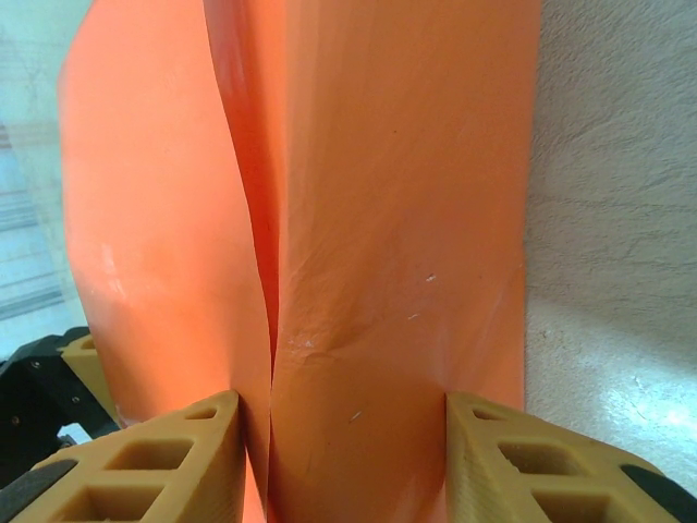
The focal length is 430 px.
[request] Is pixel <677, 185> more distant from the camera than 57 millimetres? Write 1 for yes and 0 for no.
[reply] 1
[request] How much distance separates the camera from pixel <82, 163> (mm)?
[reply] It's roughly 132 millimetres from the lens.
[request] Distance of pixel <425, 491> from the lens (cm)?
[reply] Approximately 8.3 centimetres.
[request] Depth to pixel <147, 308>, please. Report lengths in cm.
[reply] 11.4 centimetres.
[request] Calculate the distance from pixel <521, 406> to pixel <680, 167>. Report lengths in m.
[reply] About 0.072 metres apart.
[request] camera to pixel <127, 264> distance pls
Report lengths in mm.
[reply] 118 millimetres, roughly.
